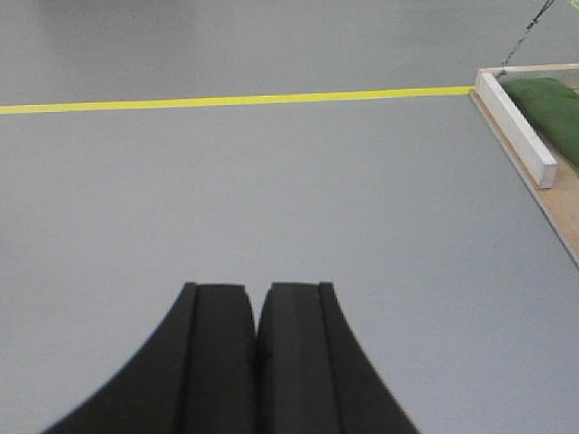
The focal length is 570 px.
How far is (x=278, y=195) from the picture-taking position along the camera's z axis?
1.54 meters

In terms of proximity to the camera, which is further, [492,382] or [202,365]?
[492,382]

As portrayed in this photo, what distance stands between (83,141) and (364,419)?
1821 millimetres

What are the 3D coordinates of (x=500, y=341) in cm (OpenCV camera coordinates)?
(41.1, 24.2, 118.3)

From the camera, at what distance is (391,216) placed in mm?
1469

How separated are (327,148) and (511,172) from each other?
1.658 ft

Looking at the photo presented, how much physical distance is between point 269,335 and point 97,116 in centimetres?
191.4

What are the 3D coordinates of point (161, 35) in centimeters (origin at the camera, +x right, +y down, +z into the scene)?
(-54.2, -77.0, 238.7)

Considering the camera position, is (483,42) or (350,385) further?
(483,42)

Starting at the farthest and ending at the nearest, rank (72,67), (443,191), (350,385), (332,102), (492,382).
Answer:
(72,67) → (332,102) → (443,191) → (492,382) → (350,385)

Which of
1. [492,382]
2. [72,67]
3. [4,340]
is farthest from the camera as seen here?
[72,67]

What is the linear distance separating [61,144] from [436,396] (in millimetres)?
1305

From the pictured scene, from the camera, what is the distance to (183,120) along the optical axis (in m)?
1.85

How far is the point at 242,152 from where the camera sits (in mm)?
1704

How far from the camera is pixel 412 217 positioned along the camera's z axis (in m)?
1.46

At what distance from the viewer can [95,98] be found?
198.4cm

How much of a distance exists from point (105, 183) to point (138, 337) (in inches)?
23.16

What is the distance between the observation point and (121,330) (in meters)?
1.21

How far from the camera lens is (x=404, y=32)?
7.604ft

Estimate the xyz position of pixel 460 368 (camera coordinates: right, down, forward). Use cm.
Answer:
(32.0, 28.3, 113.7)

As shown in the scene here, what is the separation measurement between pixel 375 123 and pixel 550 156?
20.50 inches

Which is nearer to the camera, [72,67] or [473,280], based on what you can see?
[473,280]

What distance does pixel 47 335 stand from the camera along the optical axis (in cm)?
120.9
